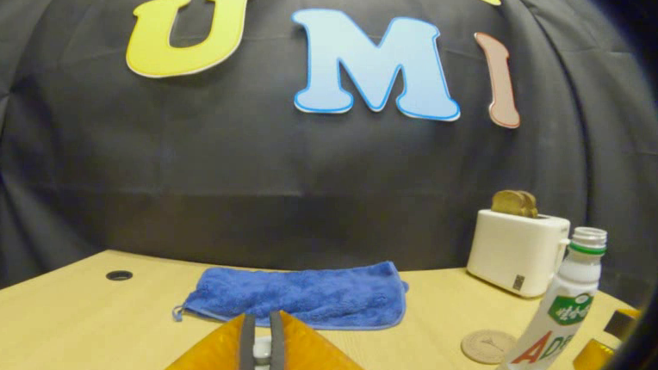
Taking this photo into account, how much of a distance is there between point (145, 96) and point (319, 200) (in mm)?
499

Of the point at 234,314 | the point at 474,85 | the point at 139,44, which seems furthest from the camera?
the point at 474,85

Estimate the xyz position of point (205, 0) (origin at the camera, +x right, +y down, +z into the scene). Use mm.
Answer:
(-296, -596, 554)

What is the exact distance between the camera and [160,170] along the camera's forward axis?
0.552 meters

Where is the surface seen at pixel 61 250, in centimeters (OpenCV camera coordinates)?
(-74.4, 21.3, 49.5)

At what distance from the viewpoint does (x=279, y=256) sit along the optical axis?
61.5 cm

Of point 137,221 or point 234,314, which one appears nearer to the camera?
point 234,314

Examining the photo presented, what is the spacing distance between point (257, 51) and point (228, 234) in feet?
1.631

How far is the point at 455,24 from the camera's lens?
0.626 metres

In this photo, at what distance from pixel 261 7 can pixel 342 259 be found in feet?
2.470

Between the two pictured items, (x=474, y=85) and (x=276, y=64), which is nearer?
(x=276, y=64)

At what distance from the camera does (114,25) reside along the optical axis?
0.489 meters

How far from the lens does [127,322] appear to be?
28.2 centimetres

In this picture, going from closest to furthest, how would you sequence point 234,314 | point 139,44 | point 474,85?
point 234,314 → point 139,44 → point 474,85

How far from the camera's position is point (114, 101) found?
19.99 inches

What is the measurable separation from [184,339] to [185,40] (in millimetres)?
725

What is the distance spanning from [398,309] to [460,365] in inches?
6.69

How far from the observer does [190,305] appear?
35.7cm

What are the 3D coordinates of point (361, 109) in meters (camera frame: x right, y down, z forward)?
(0.078, -0.189, 0.602)

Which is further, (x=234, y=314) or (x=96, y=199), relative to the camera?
(x=96, y=199)

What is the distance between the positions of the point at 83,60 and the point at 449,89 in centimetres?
98.4

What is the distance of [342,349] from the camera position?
0.314m

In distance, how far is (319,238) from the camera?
0.619m
